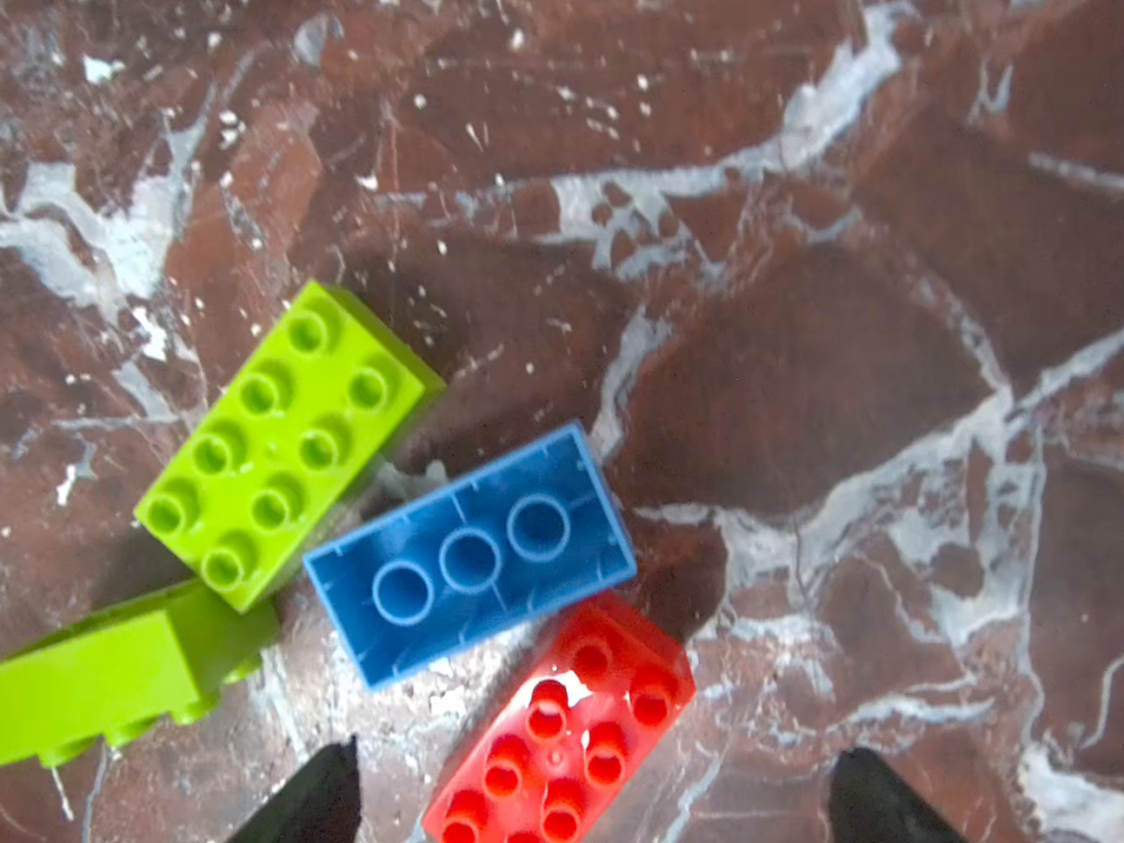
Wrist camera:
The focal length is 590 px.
1. camera fixed. does the lime green brick at [327, 393] move left or right to get centred horizontally?
right
2. Which direction, right or left, would a robot push the lime green brick at [327, 393] to get it to the red lego at [548, 766]?
right
3. Can you tell me if the blue lego at [513, 540] is too wide for a gripper that opens to 0.048m? Yes or no?
no
4. To put the blue lego at [513, 540] where the lime green brick at [327, 393] is, should it go right or left in the photo?
left
5. To reach the blue lego at [513, 540] in this image, which way should the red lego at [548, 766] go vertically?
up
